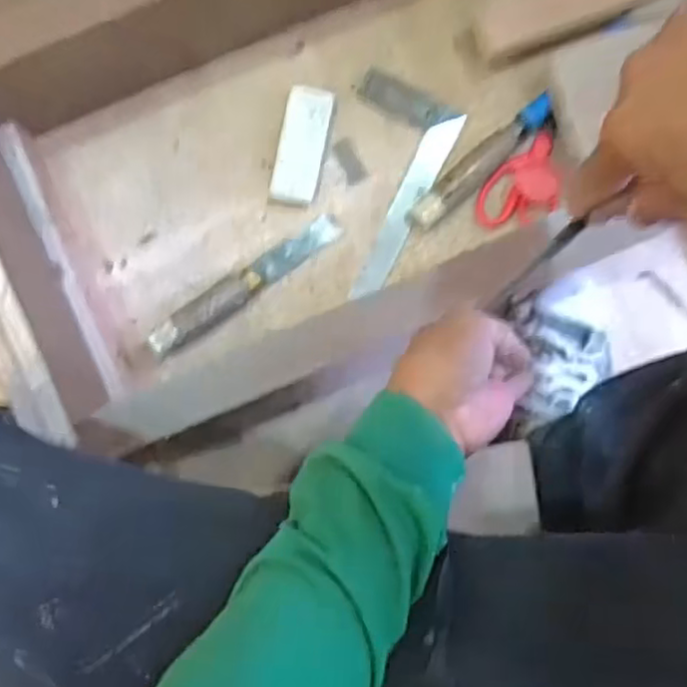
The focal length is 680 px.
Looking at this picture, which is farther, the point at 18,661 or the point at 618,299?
the point at 618,299

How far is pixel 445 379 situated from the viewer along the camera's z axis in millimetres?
400

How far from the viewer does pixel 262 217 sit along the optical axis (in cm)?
64.6

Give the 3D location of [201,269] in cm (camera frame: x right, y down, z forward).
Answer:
(-13.4, -7.0, 65.0)

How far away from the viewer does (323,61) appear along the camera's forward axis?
0.64m

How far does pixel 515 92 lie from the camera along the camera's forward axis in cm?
62.8

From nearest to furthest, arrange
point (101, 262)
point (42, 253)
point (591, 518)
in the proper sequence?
1. point (591, 518)
2. point (42, 253)
3. point (101, 262)

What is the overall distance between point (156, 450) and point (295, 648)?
31.3 cm

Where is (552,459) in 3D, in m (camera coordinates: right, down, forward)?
(0.161, 0.089, 0.524)

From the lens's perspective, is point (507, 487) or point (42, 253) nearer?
point (507, 487)

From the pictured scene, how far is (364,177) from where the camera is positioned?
0.64 meters

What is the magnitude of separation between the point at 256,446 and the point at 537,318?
28.1cm

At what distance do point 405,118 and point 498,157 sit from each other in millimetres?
93

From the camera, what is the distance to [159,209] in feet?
2.10

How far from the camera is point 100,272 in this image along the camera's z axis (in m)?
0.64

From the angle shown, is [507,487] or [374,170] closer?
[507,487]

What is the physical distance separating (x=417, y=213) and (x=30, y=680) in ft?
1.57

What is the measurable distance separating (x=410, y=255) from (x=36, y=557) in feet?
1.38

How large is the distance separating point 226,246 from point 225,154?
8.5 cm

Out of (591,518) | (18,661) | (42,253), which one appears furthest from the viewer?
(42,253)

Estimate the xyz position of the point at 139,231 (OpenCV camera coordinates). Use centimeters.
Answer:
(-18.9, -10.3, 63.6)

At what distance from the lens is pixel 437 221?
63.9cm

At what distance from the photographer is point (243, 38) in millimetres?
637
